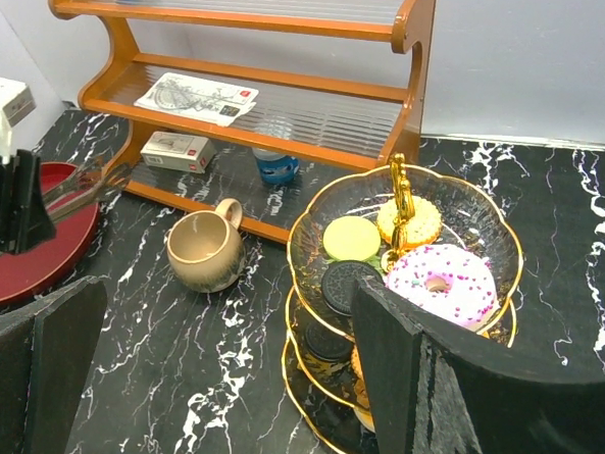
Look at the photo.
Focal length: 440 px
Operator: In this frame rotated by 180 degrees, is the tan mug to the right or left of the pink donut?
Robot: right
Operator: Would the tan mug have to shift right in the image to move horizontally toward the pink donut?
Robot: yes
